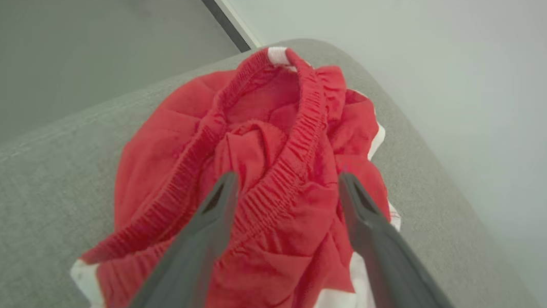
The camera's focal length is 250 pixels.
the garment seen at x=269, y=182 camera range (inches) ... 4
farther one between point x=168, y=198 and point x=322, y=12 ... point x=322, y=12
point x=424, y=157 camera depth (inches) ... 11
more remote of point x=465, y=166 and point x=397, y=156 ... point x=465, y=166
depth reading for point x=281, y=75 (inches) ... 6
